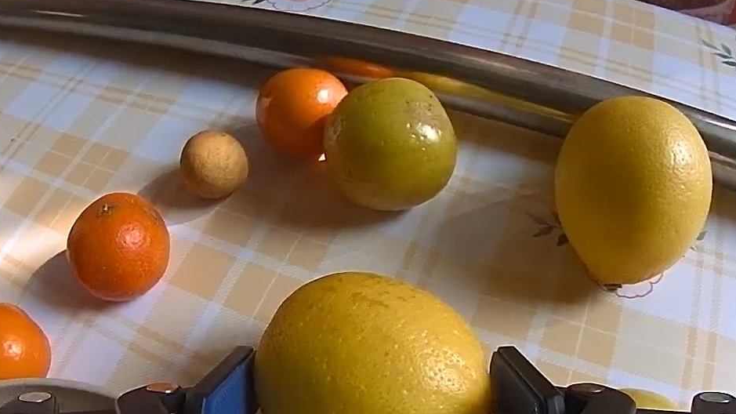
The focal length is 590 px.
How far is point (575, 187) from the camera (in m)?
0.180
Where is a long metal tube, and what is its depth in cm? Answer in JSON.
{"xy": [518, 91], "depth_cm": 22.1}
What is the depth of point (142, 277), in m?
0.189
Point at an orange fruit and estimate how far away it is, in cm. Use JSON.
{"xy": [117, 239], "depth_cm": 18.2}
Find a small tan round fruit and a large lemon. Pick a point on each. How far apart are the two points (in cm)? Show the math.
Small tan round fruit: at (213, 158), depth: about 21.0 cm
Large lemon: at (370, 374), depth: about 11.3 cm
Difference in the image plane: about 8.0 cm
Depth difference = 21.0 - 11.3 = 9.7 cm
Total distance = sqrt(difference in the image plane^2 + depth difference^2) = sqrt(8.0^2 + 9.7^2) = 12.6 cm
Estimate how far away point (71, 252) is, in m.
0.185
